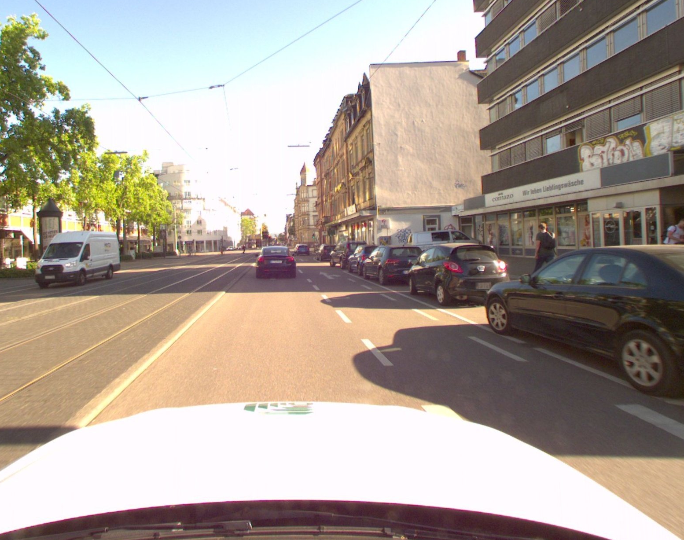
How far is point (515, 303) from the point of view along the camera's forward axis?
7.12 meters

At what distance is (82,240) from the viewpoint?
64.0 feet

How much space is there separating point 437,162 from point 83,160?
36590 millimetres

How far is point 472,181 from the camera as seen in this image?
36338mm

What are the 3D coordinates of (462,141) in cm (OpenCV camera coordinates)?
(939, -1034, 3599)

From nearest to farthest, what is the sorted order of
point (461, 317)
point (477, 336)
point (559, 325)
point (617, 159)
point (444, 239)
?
1. point (559, 325)
2. point (477, 336)
3. point (461, 317)
4. point (617, 159)
5. point (444, 239)

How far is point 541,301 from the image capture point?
6.49 metres

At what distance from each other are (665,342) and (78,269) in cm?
2055

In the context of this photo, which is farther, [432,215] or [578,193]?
[432,215]

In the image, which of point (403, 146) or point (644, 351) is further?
point (403, 146)

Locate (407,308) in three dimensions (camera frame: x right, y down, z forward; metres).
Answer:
(1.49, 0.89, 10.89)

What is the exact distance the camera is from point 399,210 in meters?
35.5

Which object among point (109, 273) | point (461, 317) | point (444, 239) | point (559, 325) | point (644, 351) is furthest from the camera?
point (444, 239)

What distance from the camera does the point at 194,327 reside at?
8.09 metres

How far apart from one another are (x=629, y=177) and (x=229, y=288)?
49.5ft

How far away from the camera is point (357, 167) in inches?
1674

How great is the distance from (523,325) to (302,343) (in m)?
3.58

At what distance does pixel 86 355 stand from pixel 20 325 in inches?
145

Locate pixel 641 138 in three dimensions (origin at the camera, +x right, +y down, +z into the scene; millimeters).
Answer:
(10776, -4854, 17466)

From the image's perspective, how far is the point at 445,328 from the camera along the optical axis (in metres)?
8.62

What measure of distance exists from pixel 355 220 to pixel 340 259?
17.6 meters

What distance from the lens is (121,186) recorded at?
5140cm

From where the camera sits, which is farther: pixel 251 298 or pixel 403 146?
pixel 403 146
